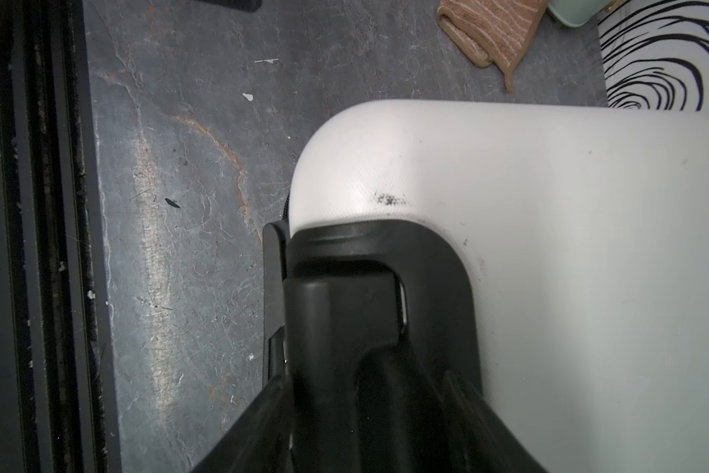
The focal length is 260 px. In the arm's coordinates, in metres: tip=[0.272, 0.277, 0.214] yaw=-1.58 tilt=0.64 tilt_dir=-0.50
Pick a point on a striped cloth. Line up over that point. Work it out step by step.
Striped cloth: pixel (491, 28)
Going straight down, the gripper lands at: (307, 302)
Offset right in the picture ≈ 0.234 m
Offset up in the picture ≈ 0.338 m
Picture right, in the arm's axes = (cos(yaw), sin(yaw)) = (cos(-1.58), sin(-1.58)) = (-0.009, -1.000)
Picture up, in the arm's axes = (-sin(yaw), cos(yaw)) = (1.000, -0.009)
Move = offset right * picture right + offset up * picture up = 0.234 * (-0.009, -1.000) + 0.338 * (1.000, -0.009) = (0.336, -0.237) m
New position = tip + move = (0.272, 0.277) + (0.336, -0.237) = (0.608, 0.040) m
Length of the move = sqrt(0.336^2 + (-0.237)^2) = 0.411 m
Lined up before moving (within 0.02 m)? 0.411 >= 0.02, so no
